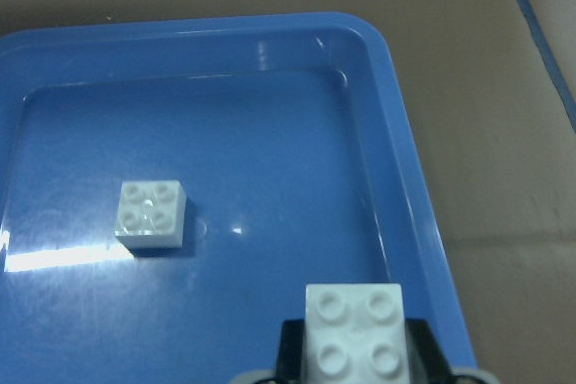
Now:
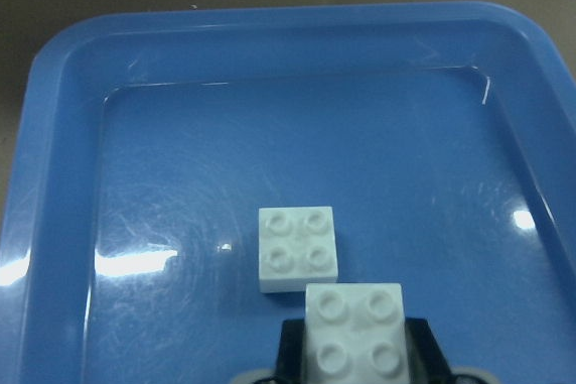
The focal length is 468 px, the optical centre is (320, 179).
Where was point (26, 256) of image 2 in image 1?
out of view
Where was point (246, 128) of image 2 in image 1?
[136, 120]
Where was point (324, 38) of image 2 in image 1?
[201, 46]
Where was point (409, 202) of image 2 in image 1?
[259, 178]
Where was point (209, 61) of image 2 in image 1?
[110, 66]
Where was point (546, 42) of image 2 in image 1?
[383, 47]
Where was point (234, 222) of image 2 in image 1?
[116, 193]
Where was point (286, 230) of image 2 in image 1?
[143, 198]
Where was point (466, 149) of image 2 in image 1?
[316, 136]
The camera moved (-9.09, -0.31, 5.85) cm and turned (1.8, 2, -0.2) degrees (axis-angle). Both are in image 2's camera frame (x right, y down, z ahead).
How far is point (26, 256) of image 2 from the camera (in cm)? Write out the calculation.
Same point in image 1: out of view, so can't triangulate
Estimated depth ~ 17.1 cm
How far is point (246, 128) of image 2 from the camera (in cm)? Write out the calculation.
Same point in image 1: (136, 120)
Lens distortion: small
Without the rotation = (136, 120) rotated by (-1.8, -2, 0.2) degrees = (118, 133)
Parallax in x = 118 - 246 = -128 px
Pixels from centre = 118 - 320 = -202 px
Depth = (focal length * move right - pixels from centre * move ahead) / parallax = (468 * (-9.09) - (-202) * 5.85) / (-128) = (-4254.12 - (-1181.7)) / (-128) = -3072.42 / (-128) = 24.0 cm
